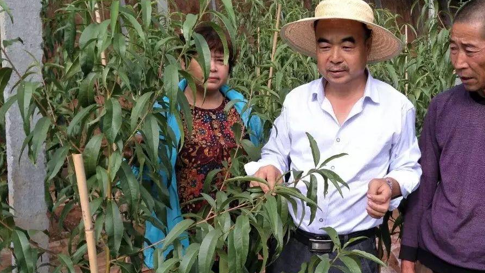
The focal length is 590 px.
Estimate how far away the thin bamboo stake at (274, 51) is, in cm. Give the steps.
Edges: (280, 3), (268, 89)
True size: about 33.9 cm
Size in the image = sqrt((280 - 268)^2 + (89 - 3)^2) = 87 px
Depth = focal length * true size / size in the image = 590 * 33.9 / 87 = 229.9 cm
